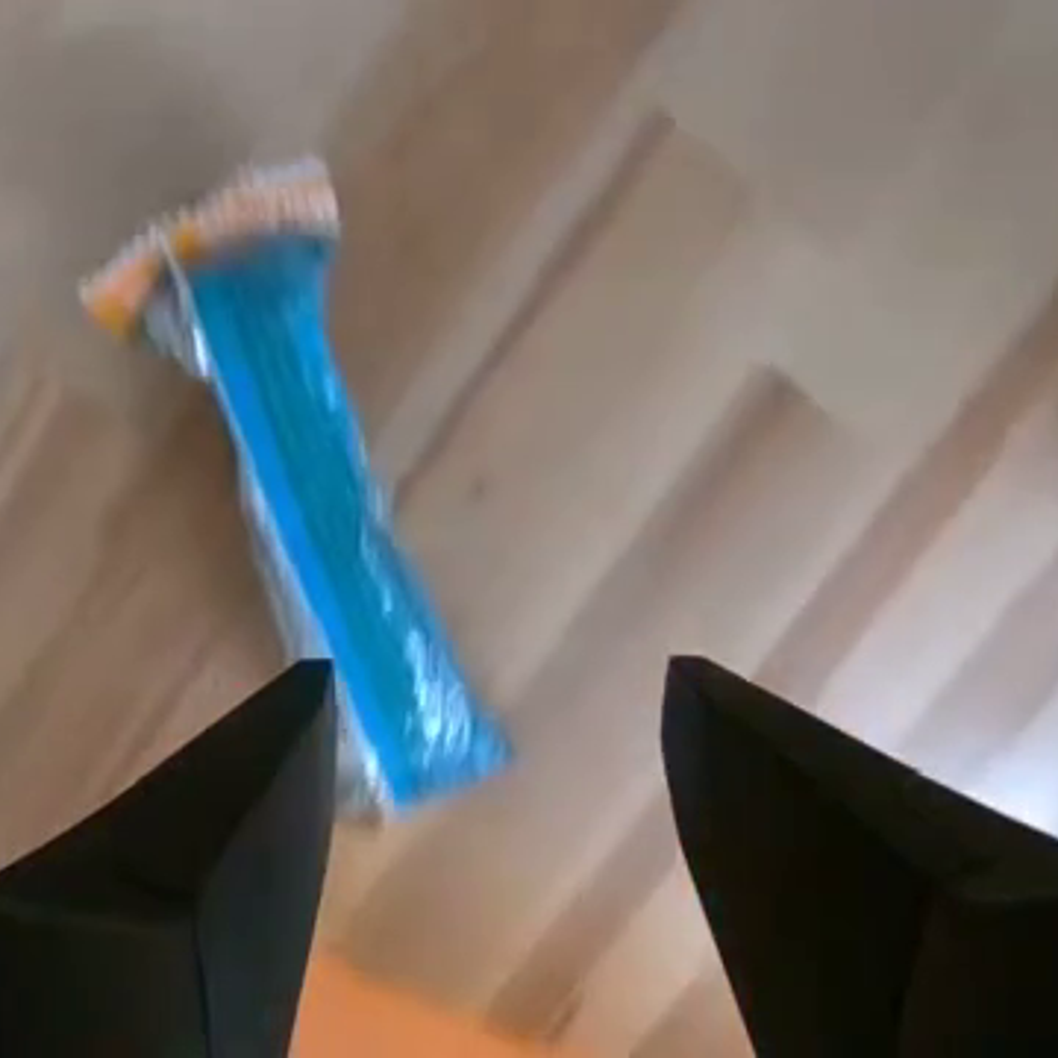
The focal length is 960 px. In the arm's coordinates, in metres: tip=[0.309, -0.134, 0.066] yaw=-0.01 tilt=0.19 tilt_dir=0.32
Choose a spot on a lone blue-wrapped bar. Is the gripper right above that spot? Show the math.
Lone blue-wrapped bar: pixel (321, 601)
Going straight down, the gripper lands at: (407, 537)
Error right in the image ~ -0.016 m
Error up in the image ~ -0.008 m
Image right, in the arm's axes = (cos(yaw), sin(yaw)) = (cos(-0.01), sin(-0.01)) = (1.000, -0.010)
Image up, in the arm's axes = (-sin(yaw), cos(yaw)) = (0.010, 1.000)
Move = error right * image right + error up * image up = -0.016 * (1.000, -0.010) + (-0.008) * (0.010, 1.000) = (-0.016, -0.008) m
Goal = tip + move = (0.309, -0.134) + (-0.016, -0.008) = (0.293, -0.142) m
Length of the move = sqrt((-0.016)**2 + (-0.008)**2) = 0.018 m
Lined up (within 0.02 m)? 0.018 < 0.02, so yes
